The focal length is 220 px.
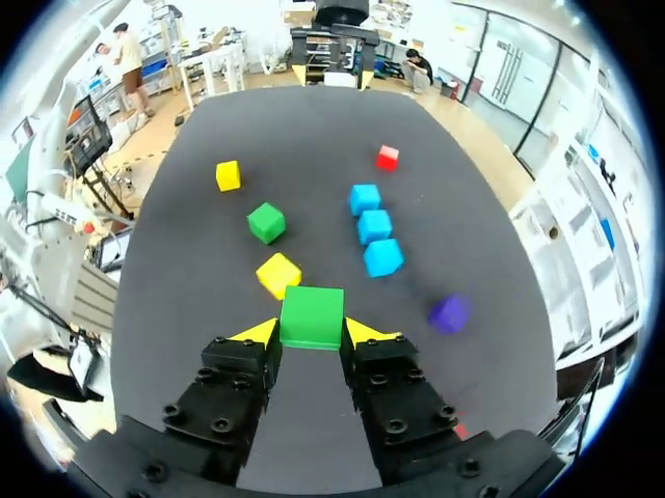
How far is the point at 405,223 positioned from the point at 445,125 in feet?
9.278

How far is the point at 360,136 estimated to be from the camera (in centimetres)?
39.2

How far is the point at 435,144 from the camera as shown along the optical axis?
1.350 ft

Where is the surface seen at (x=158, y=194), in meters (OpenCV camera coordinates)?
(-0.266, -0.079, 0.290)

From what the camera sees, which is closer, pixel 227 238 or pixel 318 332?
pixel 318 332

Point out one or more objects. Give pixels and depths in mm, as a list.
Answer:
- green cube (312,315): 100 mm

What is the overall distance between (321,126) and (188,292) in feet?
1.254

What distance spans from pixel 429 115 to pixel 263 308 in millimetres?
653

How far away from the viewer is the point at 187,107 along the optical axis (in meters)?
2.058

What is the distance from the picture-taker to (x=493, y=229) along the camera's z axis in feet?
0.965

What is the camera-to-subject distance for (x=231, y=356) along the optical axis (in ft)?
0.209

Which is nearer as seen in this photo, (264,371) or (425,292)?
(264,371)

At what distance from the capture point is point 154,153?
1549mm

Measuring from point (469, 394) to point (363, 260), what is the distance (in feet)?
0.725

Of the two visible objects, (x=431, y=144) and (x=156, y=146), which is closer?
(x=431, y=144)

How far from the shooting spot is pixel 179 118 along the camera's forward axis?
5.878 feet

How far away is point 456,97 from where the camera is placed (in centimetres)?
301.1

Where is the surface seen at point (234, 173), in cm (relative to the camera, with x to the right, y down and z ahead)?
(-11.5, -9.4, 27.7)
